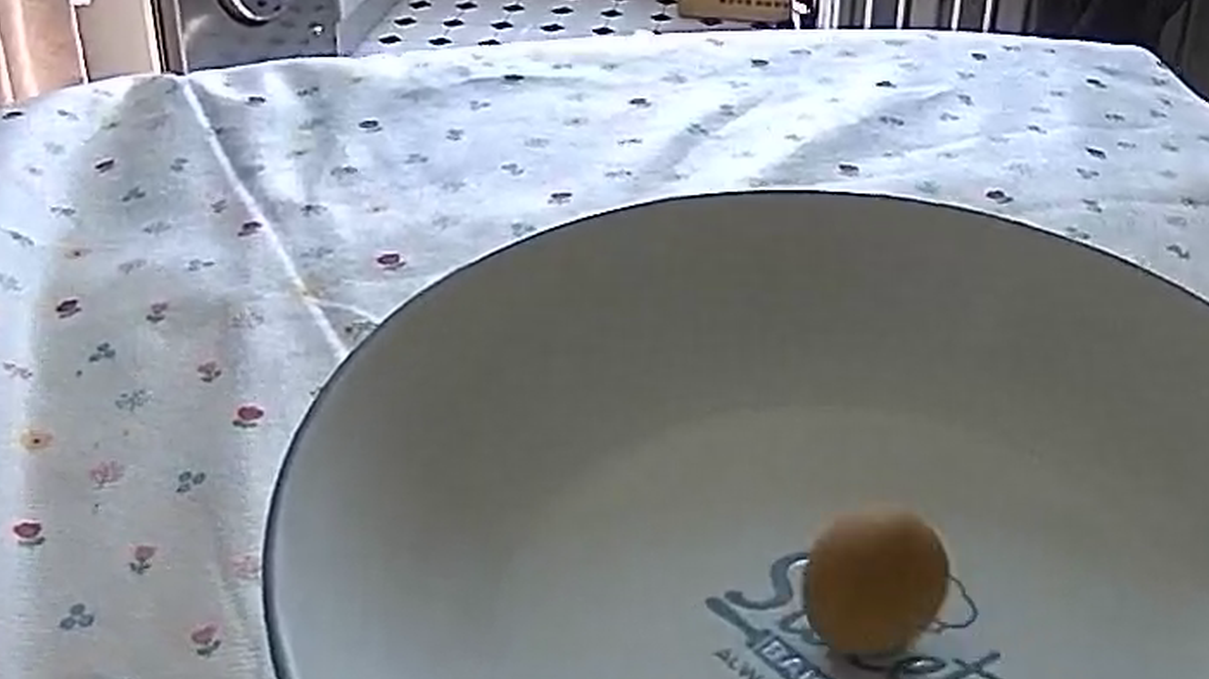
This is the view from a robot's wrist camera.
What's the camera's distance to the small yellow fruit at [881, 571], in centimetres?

21.9cm.

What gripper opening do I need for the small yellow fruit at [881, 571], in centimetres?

2.5cm.

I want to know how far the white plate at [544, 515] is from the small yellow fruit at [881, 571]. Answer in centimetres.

6.8cm.

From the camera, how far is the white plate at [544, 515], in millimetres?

246mm.

